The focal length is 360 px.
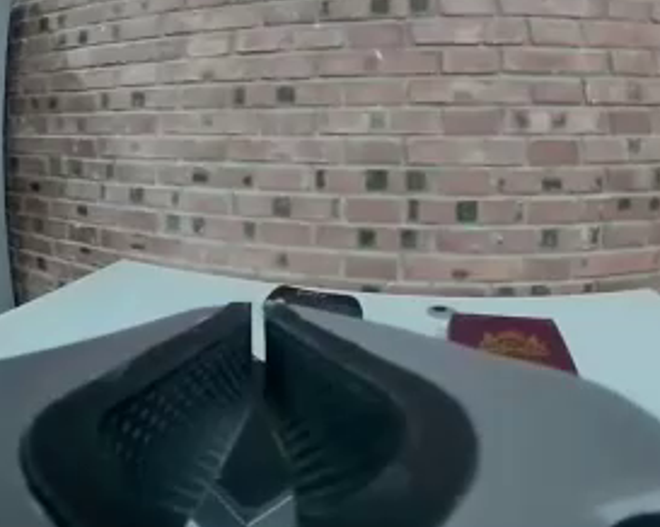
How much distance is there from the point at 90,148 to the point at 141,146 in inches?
6.42

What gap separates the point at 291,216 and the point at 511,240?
449 millimetres

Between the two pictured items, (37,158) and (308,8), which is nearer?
(308,8)

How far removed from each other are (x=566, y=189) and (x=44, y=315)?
1.01 m

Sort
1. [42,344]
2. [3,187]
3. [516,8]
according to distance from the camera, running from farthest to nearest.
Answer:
1. [3,187]
2. [516,8]
3. [42,344]

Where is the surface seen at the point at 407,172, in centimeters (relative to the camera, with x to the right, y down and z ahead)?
(15.5, -17.0, 70.8)

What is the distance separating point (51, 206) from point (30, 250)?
0.19 m

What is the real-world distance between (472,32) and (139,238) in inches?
34.49

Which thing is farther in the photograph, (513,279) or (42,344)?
(513,279)

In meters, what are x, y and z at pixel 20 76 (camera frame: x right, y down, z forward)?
(-0.888, -0.471, 0.709)

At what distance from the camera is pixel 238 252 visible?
0.80 metres

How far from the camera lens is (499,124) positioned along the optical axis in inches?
25.93

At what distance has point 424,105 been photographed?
658 millimetres

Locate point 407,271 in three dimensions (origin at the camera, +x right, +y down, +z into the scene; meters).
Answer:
(0.157, 0.020, 0.777)

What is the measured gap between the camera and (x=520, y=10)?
57.4 centimetres

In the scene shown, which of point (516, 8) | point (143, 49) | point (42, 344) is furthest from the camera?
point (143, 49)

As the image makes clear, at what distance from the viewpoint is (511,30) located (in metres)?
0.59

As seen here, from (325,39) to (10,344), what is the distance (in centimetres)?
78.1

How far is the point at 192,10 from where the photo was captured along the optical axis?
619 mm

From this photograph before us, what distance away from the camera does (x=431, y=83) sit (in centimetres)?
64.2

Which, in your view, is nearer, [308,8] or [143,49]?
[308,8]

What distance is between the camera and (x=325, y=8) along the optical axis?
0.60m

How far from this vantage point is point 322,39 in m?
0.63
